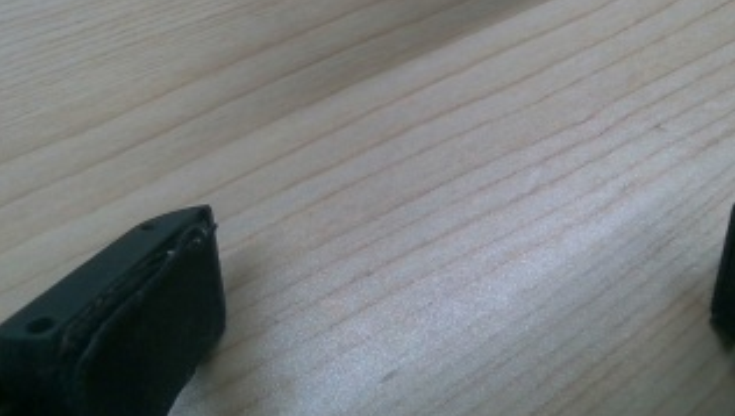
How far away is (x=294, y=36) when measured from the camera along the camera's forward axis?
0.13 m

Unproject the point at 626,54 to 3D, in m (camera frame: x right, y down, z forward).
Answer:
(0.069, -0.041, 0.127)

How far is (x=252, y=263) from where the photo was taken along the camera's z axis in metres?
0.11

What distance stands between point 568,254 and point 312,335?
5.7 cm

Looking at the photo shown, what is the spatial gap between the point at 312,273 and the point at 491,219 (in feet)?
0.13

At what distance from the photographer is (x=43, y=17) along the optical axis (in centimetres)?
14.1

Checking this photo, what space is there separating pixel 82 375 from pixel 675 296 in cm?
10.6

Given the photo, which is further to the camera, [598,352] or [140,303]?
[598,352]

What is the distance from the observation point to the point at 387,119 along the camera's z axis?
122mm

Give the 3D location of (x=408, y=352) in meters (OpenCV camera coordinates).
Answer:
(0.008, 0.029, 0.101)

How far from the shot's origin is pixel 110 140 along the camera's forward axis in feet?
0.41

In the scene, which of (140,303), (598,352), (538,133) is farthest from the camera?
(538,133)

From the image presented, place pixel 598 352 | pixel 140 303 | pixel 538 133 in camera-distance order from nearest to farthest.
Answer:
pixel 140 303, pixel 598 352, pixel 538 133

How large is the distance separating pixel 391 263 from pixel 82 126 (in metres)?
0.08

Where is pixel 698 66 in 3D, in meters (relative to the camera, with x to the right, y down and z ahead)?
(0.088, -0.038, 0.125)

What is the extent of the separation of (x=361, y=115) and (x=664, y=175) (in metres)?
0.07

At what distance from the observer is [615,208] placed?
0.11m

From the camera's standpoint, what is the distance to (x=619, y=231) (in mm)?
108

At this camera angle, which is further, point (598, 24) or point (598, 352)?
point (598, 24)

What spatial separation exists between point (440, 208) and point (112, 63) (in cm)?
9.1

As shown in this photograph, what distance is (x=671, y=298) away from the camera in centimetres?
10.2

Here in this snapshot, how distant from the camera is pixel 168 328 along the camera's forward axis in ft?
0.24
